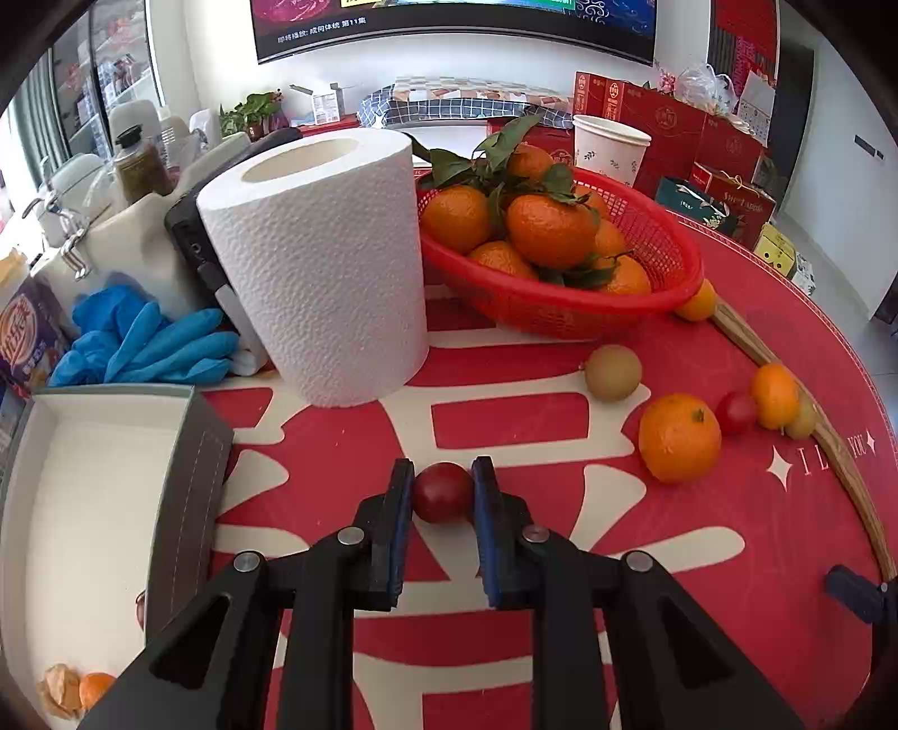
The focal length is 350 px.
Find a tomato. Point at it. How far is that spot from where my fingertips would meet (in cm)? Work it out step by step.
Where the fingertips would meet: at (439, 473), depth ≈ 13.1 cm
Tomato: at (442, 493), depth ≈ 10.3 cm
Ahead = object depth − fingertip depth = 10.3 − 13.1 = -2.8 cm
Right of the fingertips ≈ 0.1 cm
Down from the fingertips ≈ -0.1 cm
Straight-line distance = √(ahead² + right² + down²) = √((-2.8)² + 0.1² + (-0.1)²) = 2.8 cm
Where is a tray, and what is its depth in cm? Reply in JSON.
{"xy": [186, 478], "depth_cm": 9.6}
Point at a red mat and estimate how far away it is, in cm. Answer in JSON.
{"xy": [610, 534], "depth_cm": 11.0}
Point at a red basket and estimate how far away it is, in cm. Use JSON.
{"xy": [562, 298], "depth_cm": 11.2}
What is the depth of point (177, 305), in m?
0.149
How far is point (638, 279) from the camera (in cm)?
14.4
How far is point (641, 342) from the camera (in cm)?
16.6
